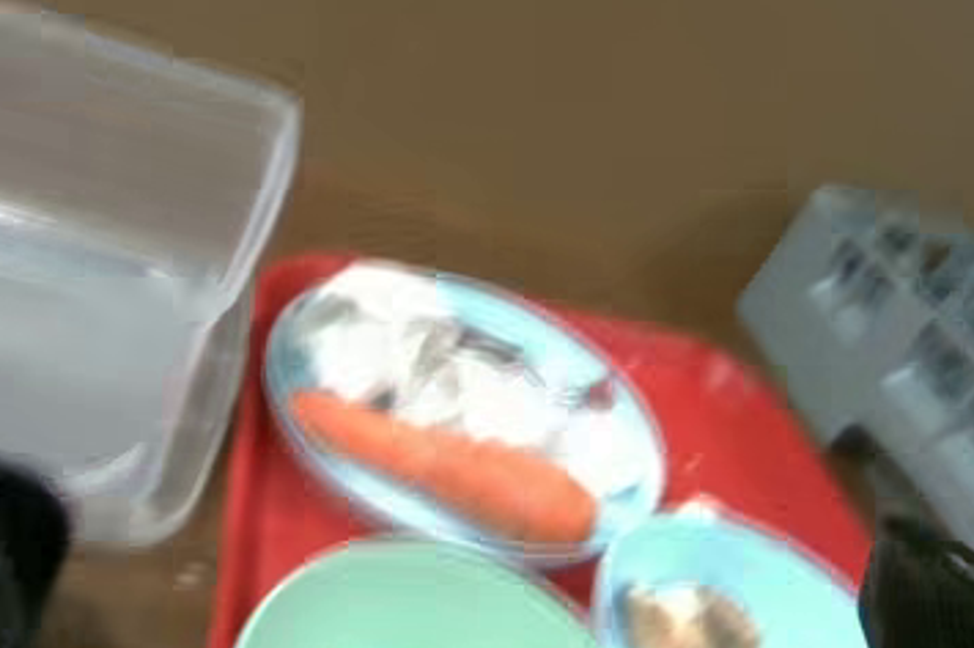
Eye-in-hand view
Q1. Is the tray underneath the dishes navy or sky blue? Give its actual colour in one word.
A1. Red

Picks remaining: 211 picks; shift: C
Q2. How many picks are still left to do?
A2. There are 211 picks left to do.

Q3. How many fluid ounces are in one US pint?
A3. There are 16 US fluid ounces in one US pint.

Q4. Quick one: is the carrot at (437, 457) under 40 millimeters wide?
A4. yes

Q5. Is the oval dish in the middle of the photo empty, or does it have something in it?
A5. It has things in it: a carrot and some white pieces.

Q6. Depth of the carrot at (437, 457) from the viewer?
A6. 351 millimeters

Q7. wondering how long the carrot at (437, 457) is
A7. 128 millimeters

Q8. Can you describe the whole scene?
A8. A red tray on a brown surface holds a light blue oval dish with a carrot and white pieces, a pale green dish, and another light blue dish with something brown and white in it. A clear plastic container is on the left, and a grey object with several recesses is on the right. The picture is blurry, with dark shapes at the lower edges.

